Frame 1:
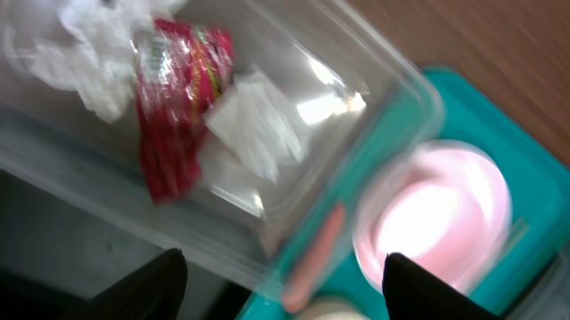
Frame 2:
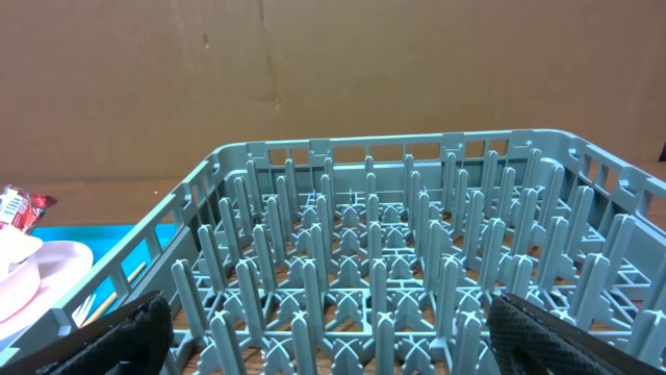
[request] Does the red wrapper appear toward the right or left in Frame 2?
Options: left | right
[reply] left
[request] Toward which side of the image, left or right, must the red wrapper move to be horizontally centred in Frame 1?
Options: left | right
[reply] right
